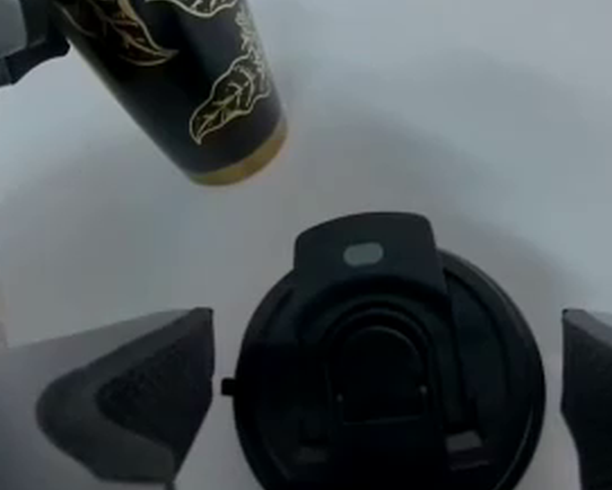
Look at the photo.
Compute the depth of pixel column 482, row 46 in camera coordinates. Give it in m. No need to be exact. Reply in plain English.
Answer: Pixel column 482, row 46 has a depth from the camera of 0.19 meters.
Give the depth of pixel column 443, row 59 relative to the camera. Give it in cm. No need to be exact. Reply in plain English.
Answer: The estimated depth of pixel column 443, row 59 from the camera is 20 centimeters.
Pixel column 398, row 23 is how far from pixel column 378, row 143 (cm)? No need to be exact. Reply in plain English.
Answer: Pixel column 398, row 23 lies at a distance from pixel column 378, row 143 of about 13 centimeters.
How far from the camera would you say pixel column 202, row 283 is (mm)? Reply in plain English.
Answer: In camera coordinates, pixel column 202, row 283 has a depth of 173 millimeters.
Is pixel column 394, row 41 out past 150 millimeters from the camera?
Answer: Yes
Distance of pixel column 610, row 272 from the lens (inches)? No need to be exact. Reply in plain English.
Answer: The depth of pixel column 610, row 272 is 5 inches.
